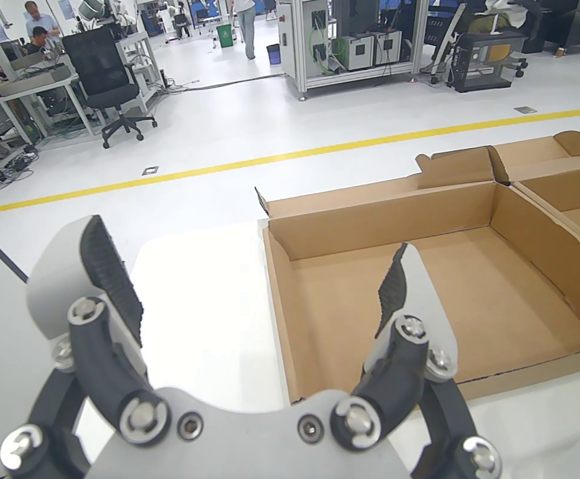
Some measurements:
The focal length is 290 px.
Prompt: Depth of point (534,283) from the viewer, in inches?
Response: 13.8 in

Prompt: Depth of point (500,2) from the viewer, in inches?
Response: 97.0 in

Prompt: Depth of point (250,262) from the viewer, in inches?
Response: 16.7 in

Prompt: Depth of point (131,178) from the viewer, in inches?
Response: 81.9 in

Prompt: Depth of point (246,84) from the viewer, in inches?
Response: 134.4 in

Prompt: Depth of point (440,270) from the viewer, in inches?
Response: 14.9 in

